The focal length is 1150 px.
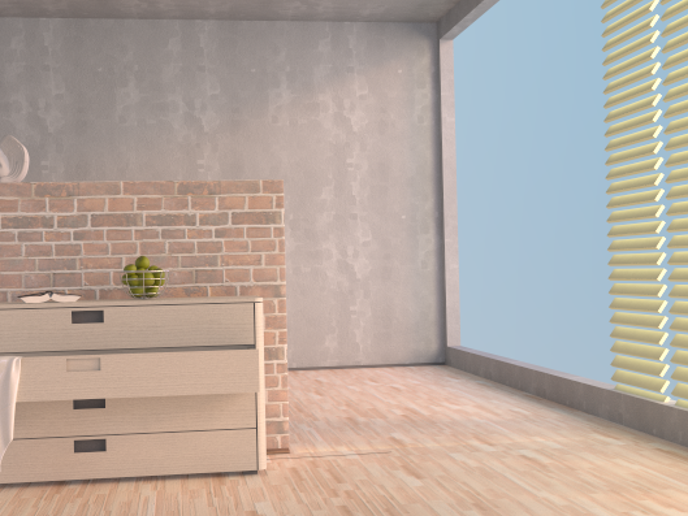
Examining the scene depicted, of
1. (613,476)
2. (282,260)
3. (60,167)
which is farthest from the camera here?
(60,167)

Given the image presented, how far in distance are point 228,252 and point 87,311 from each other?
69 cm

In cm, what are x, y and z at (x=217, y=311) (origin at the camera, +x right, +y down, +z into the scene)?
(-43, 18, 397)

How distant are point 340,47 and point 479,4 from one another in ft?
4.53

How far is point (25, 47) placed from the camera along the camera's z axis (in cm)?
789

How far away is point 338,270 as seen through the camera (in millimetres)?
8187

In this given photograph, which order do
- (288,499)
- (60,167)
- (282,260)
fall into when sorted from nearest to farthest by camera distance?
1. (288,499)
2. (282,260)
3. (60,167)

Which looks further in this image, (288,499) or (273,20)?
(273,20)

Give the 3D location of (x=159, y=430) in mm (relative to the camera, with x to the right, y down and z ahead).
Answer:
(-626, 587, 3939)

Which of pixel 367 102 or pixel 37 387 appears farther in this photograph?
pixel 367 102

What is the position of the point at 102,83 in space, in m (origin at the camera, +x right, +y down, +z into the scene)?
(-1.66, -1.20, 7.97)

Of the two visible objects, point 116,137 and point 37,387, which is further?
point 116,137

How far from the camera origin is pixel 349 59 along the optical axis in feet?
26.9

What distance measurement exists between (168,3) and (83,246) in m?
3.59

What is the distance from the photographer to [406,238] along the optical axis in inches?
325

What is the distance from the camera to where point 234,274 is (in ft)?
14.6

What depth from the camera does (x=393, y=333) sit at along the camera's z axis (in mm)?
8233

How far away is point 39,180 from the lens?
7.90 m

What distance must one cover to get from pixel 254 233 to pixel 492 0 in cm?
324

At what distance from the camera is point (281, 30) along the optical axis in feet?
26.7

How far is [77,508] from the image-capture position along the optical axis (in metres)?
3.51

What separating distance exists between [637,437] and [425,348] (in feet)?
12.1

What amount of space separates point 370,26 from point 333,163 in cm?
102
